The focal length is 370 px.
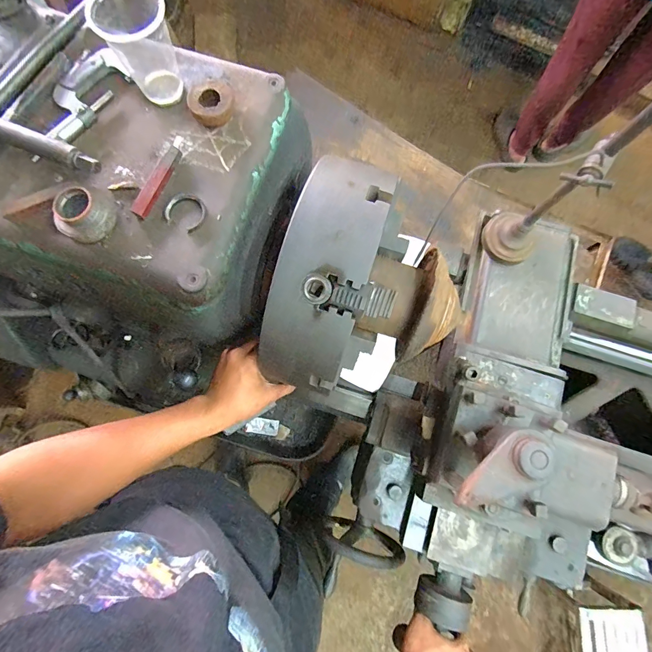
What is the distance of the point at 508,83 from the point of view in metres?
1.628

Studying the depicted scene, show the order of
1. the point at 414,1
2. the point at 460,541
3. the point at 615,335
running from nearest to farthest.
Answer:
the point at 460,541
the point at 615,335
the point at 414,1

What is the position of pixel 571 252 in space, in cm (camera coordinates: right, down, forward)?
(43.2, -13.0, 65.8)

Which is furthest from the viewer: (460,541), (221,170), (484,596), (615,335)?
(484,596)

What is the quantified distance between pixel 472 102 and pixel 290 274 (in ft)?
5.658

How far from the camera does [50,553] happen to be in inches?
9.10

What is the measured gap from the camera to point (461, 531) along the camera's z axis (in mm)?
560

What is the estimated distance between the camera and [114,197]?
0.398 meters

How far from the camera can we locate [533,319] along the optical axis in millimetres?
614

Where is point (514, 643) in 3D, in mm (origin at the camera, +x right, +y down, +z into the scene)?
(614, 1035, 1218)

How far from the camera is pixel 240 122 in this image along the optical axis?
42.2 cm

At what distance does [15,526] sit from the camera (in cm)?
32.4

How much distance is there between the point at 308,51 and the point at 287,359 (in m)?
1.774

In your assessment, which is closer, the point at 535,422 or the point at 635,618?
the point at 535,422

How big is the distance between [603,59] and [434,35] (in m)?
0.798

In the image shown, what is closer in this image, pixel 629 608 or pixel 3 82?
pixel 3 82

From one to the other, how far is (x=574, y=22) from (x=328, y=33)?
3.302ft

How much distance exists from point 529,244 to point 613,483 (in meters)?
0.374

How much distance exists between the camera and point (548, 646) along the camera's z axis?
126.4cm

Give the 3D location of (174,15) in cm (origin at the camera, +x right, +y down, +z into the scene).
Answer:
(-67.6, -138.4, 166.6)

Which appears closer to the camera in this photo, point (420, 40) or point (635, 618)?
point (635, 618)

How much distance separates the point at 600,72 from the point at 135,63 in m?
1.443

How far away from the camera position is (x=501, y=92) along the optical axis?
162.6 centimetres
